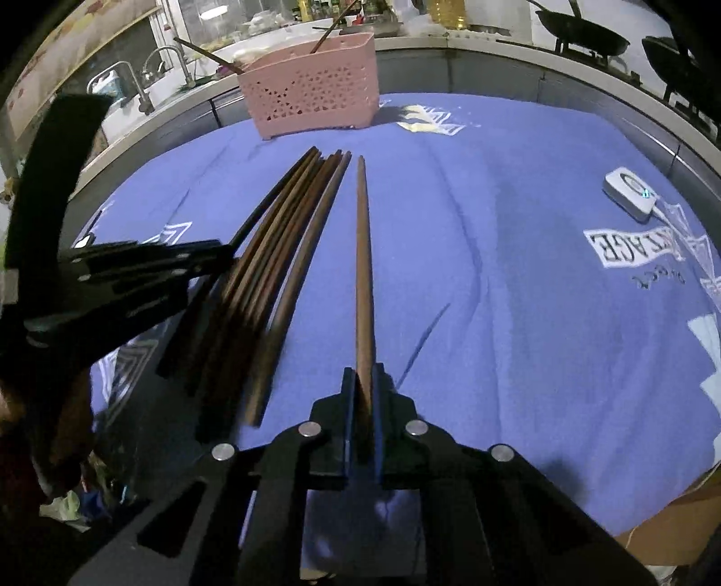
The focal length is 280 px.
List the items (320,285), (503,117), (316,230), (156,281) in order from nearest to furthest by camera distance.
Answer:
(156,281), (320,285), (316,230), (503,117)

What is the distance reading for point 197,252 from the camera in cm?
14.3

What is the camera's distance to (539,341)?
4.46 inches

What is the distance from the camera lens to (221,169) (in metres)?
0.272

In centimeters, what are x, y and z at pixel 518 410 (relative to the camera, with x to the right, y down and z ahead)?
(6.8, 4.5, 10.2)

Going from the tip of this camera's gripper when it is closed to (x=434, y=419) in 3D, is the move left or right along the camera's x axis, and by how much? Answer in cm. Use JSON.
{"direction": "right", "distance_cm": 2.8}

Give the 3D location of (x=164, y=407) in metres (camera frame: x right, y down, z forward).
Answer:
(-0.120, 0.060, 0.128)

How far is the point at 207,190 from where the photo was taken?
24.7 cm

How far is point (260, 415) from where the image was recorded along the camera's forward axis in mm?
119

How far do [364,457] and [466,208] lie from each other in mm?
158

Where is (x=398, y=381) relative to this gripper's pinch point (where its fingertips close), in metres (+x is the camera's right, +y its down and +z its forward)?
(0.014, -0.004, -0.011)

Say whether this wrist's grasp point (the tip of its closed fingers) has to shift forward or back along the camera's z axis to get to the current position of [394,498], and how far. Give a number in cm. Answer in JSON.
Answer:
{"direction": "back", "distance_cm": 3.7}

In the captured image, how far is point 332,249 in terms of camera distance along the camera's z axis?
165 millimetres

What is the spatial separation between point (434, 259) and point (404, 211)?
47mm

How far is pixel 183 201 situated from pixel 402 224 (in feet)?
0.821

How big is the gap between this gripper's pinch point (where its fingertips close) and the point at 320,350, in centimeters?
2.7

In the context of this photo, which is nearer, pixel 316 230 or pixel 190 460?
pixel 190 460

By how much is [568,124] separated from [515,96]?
15.03 inches

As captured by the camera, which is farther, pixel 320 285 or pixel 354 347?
pixel 320 285

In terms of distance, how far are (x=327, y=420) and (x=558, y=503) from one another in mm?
75

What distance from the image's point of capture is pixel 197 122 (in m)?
0.531

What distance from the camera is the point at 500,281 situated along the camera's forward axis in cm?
13.3

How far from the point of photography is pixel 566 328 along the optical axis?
113mm

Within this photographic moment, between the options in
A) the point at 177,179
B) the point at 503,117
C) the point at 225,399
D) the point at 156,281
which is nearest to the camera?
the point at 156,281

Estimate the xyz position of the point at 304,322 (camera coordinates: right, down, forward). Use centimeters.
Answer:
(-3.0, 0.7, 14.1)

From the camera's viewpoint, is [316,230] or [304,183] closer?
[316,230]

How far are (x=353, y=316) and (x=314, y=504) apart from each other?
92 mm
